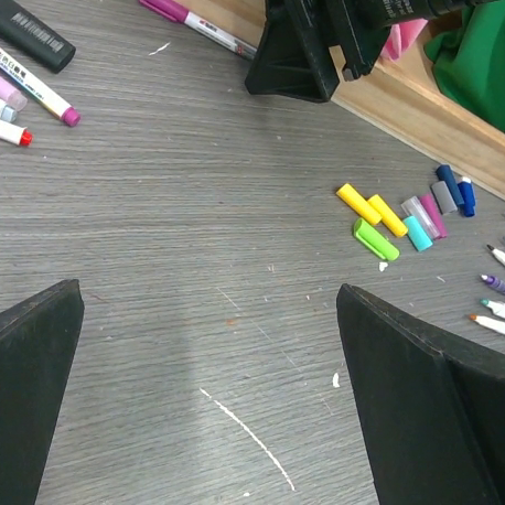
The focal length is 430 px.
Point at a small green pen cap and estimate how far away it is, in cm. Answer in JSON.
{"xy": [365, 234], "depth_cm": 33.4}
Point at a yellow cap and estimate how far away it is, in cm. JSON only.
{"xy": [389, 218], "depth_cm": 35.1}
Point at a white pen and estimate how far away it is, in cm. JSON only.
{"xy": [500, 309], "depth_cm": 37.3}
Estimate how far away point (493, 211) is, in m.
0.438
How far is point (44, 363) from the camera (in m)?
0.115
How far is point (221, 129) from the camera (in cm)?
32.2
